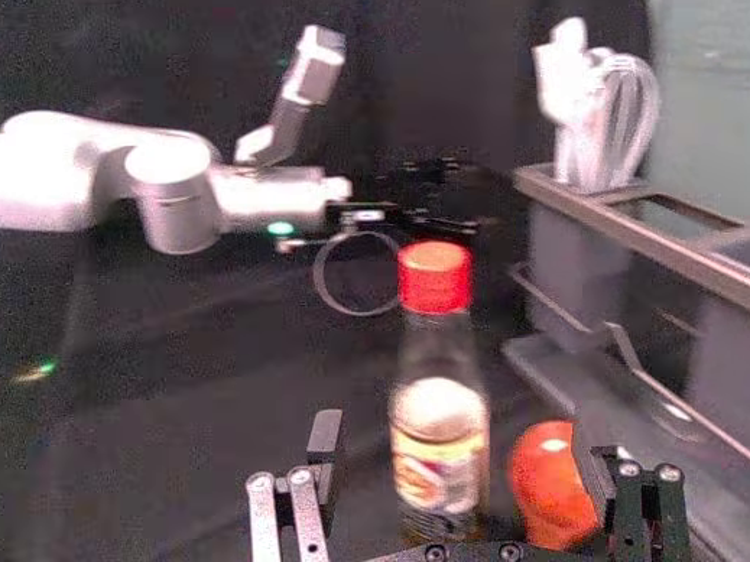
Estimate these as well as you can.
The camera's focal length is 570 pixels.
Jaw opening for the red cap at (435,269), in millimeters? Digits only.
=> 31
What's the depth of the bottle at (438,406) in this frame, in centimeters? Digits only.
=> 25.4
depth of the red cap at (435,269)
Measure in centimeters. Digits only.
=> 24.3
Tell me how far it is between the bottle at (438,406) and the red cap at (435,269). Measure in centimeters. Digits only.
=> 6.4
